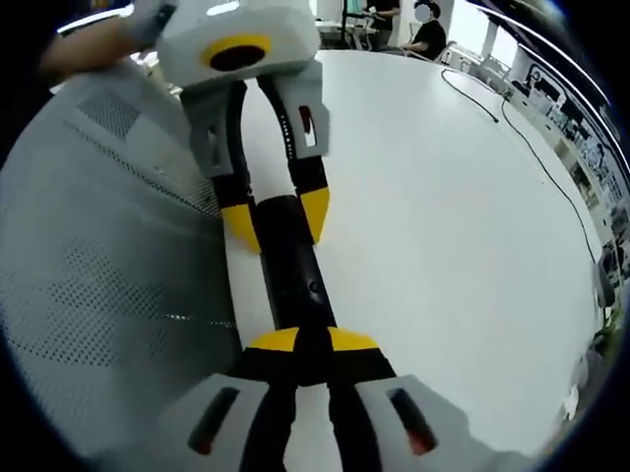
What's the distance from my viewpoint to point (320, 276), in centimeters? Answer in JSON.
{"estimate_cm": 14.8}
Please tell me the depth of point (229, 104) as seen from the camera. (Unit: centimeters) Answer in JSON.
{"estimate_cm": 10.1}
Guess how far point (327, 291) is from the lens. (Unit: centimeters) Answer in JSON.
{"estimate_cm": 15.4}
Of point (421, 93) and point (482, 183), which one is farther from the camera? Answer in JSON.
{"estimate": "point (421, 93)"}
